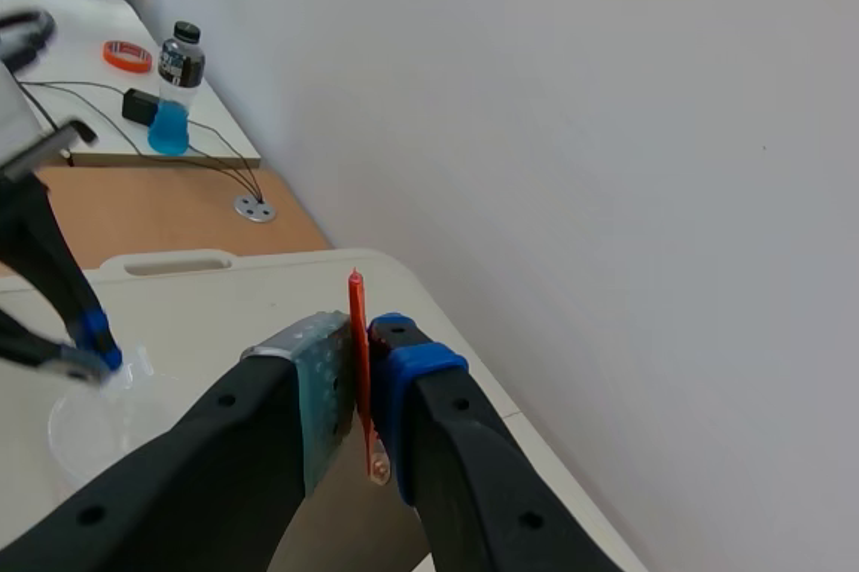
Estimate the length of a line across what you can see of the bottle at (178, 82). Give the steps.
Physical size: about 22.8 cm
Endpoints: (164, 154), (190, 22)
Size in the image = sqrt((190 - 164)^2 + (154 - 22)^2) = 135 px
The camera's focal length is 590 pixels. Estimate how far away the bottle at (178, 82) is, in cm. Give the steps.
Depth = focal length * physical size / size in the image = 590 * 22.8 / 135 = 99.6 cm
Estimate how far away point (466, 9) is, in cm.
75.4
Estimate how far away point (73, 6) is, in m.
1.25
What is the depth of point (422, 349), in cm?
10.9
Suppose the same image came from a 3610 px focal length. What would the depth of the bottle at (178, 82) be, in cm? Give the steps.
Depth = focal length * physical size / size in the image = 3610 * 22.8 / 135 = 609.7 cm
